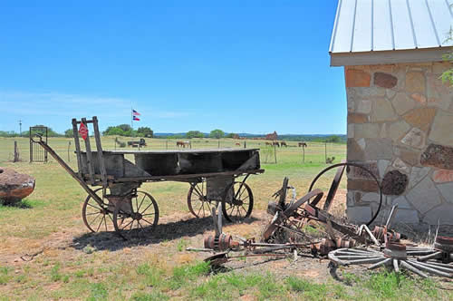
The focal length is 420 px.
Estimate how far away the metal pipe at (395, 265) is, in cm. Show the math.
Endpoints: (394, 259), (397, 272)
Real size ~ 14.7 cm
Size in pixels = sqrt((397 - 394)**2 + (272 - 259)**2) = 13 px
Depth = focal length * real size / size in pixels = 420 * 14.7 / 13 = 474.9 cm
